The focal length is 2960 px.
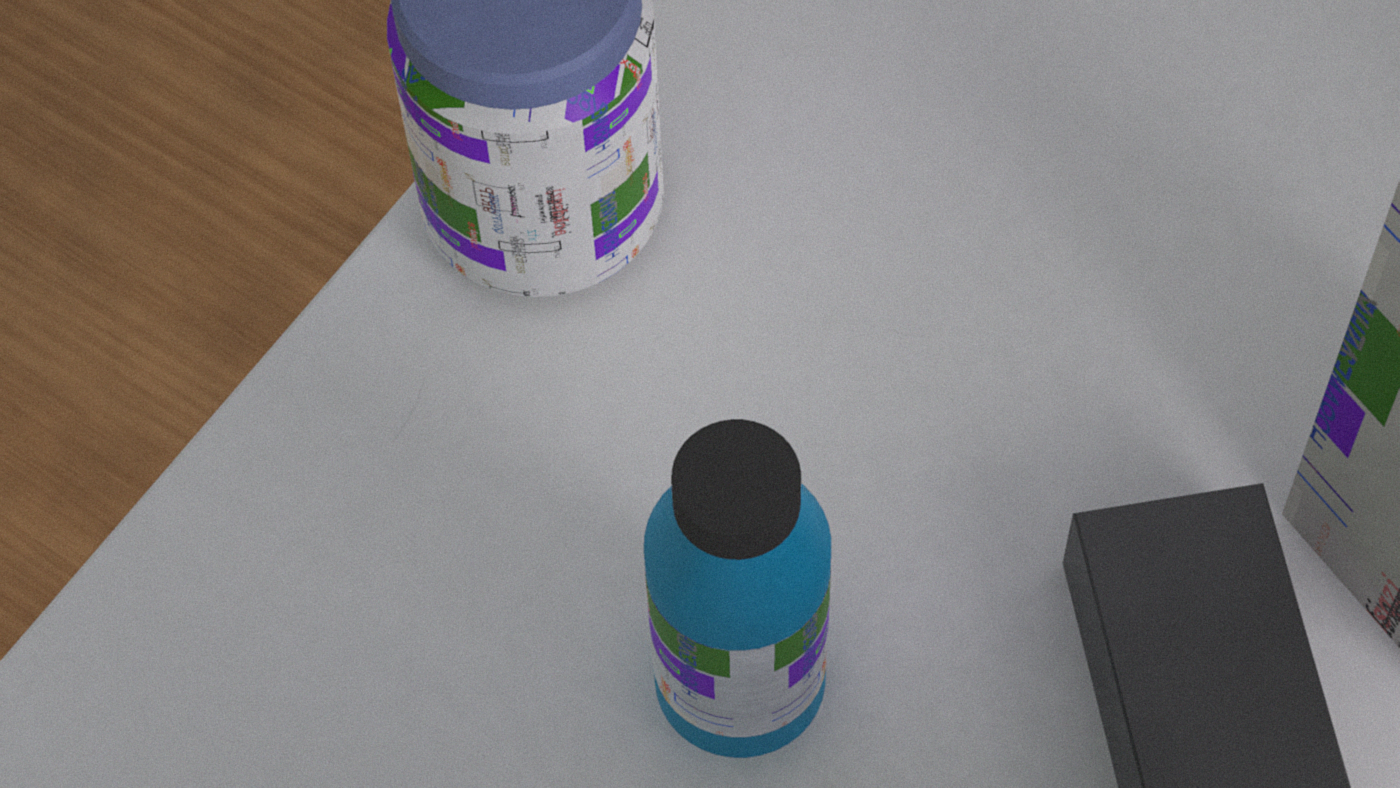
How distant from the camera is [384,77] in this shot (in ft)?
5.59

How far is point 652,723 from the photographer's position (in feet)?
2.55

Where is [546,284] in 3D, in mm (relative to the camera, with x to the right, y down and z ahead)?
(-43, -31, 827)

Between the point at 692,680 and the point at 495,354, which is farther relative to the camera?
the point at 495,354

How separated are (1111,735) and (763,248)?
17.7 centimetres

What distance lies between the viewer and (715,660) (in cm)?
71.7

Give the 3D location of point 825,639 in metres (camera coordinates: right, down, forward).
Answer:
(0.032, 0.062, 0.744)

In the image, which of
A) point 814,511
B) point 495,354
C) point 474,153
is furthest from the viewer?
point 495,354

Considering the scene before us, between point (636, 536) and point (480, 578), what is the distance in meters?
0.04

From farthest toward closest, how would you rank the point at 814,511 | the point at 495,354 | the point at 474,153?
the point at 495,354 > the point at 474,153 > the point at 814,511

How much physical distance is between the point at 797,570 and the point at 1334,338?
212 millimetres

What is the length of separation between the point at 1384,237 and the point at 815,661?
178 millimetres

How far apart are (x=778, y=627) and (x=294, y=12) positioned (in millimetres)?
1092

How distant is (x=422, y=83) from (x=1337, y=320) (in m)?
0.27

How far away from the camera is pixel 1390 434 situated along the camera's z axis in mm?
722

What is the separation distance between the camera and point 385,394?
82.6 cm

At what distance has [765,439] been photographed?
26.90 inches

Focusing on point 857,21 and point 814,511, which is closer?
point 814,511

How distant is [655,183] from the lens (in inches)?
32.55

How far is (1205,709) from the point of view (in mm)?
742

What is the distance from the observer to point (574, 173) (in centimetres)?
78.1

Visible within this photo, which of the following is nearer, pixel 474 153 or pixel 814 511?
pixel 814 511

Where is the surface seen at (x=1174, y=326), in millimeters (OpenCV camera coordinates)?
(133, -19, 831)
